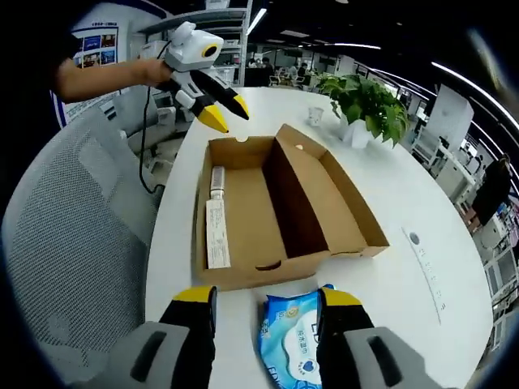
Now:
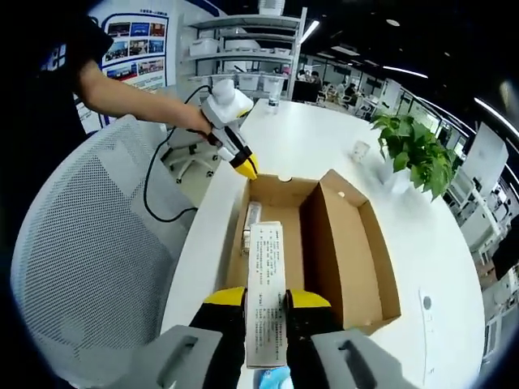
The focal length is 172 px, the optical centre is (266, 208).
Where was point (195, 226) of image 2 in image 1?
[163, 202]
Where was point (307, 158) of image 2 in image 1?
[264, 128]
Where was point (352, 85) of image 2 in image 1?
[304, 65]
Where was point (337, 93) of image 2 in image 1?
[290, 76]
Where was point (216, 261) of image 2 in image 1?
[189, 227]
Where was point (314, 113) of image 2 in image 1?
[266, 93]
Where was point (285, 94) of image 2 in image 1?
[236, 82]
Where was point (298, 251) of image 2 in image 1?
[268, 203]
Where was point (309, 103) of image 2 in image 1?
[262, 87]
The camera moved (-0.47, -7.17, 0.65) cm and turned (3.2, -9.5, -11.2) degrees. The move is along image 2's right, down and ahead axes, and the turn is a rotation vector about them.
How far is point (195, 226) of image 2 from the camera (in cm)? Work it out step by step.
In image 1: (163, 202)
Lens distortion: too large to triangulate
Depth ≈ 35.5 cm
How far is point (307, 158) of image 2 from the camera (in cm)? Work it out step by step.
In image 1: (264, 128)
Lens distortion: too large to triangulate
Depth ≈ 60.0 cm
